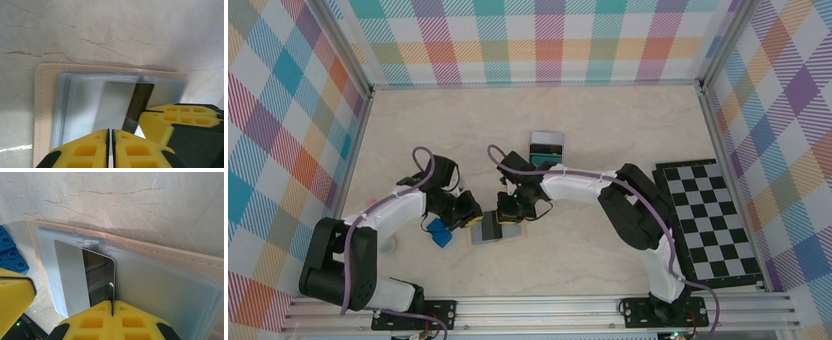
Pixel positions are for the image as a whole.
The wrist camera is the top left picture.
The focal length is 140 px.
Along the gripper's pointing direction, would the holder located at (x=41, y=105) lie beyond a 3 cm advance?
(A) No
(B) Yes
(A)
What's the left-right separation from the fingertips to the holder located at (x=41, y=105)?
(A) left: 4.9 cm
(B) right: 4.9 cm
(A)
